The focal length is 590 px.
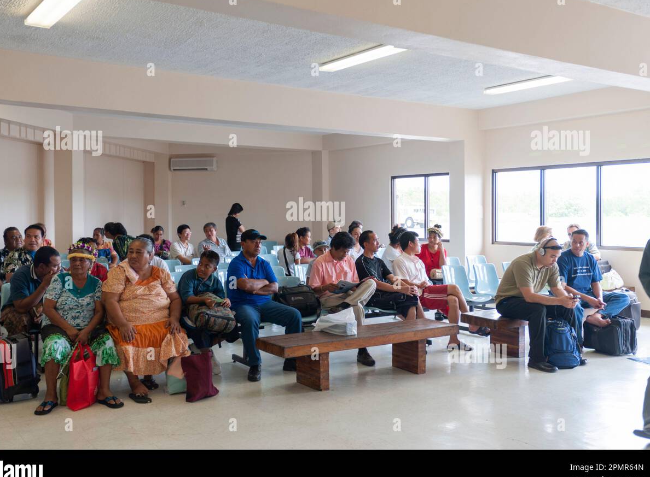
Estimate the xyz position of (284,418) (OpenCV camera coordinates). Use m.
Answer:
(-0.28, 1.22, 4.00)

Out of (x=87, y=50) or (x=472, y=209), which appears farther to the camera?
(x=472, y=209)

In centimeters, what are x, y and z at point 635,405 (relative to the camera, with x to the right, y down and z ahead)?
(222, 120, 428)

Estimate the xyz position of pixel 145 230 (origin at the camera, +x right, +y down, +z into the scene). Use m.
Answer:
(-4.03, -0.18, 13.27)

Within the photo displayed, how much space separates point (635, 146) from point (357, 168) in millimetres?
5457

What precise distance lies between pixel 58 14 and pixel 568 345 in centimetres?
536

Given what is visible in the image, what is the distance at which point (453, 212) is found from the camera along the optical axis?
10.2 m

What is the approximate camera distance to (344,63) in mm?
6928

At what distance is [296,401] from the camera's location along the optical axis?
4377 millimetres

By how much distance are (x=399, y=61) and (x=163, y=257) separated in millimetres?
3991

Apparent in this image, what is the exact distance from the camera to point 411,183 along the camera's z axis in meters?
11.5

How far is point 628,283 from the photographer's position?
8436mm

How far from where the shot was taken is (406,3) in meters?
4.22

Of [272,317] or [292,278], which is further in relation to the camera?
[292,278]

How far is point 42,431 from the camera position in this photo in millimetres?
3729

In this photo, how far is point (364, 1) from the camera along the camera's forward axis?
13.3 ft

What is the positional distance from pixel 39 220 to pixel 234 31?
18.6ft

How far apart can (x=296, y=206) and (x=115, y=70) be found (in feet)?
21.0

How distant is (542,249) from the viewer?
5.34 meters

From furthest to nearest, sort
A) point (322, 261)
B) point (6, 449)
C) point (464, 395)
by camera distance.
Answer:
1. point (322, 261)
2. point (464, 395)
3. point (6, 449)

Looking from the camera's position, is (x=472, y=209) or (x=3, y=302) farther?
(x=472, y=209)

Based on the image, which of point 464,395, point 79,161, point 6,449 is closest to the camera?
point 6,449

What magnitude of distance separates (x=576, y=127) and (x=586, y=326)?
4117mm
